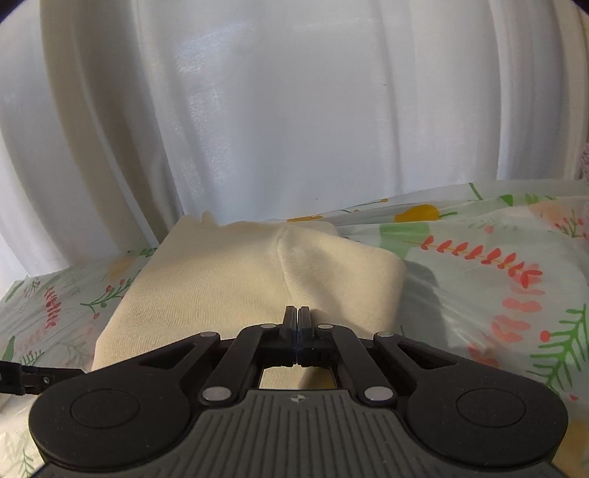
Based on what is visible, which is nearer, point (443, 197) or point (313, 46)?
point (313, 46)

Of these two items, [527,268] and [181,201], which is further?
[181,201]

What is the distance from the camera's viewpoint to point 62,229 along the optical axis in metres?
0.378

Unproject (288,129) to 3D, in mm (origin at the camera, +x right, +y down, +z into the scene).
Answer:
(-11, -157, 338)

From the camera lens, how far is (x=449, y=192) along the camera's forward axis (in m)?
0.346

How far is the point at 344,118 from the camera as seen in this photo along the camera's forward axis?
12.87 inches

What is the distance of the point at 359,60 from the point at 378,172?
0.164m

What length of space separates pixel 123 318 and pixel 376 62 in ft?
1.272

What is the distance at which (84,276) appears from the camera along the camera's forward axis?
0.360 m

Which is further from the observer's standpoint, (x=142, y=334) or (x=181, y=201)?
(x=181, y=201)

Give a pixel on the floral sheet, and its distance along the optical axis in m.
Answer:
[497,276], 0.194 m

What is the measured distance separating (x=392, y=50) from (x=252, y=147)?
0.229 m

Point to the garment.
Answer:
[228,279]

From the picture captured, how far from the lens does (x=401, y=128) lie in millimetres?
330

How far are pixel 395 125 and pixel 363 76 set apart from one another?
0.264 ft

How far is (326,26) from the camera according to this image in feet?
0.820

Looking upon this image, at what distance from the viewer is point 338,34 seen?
25.6 cm

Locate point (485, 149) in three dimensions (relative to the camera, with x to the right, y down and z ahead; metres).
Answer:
(0.283, -0.150, 0.323)

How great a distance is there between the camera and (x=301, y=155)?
361 mm
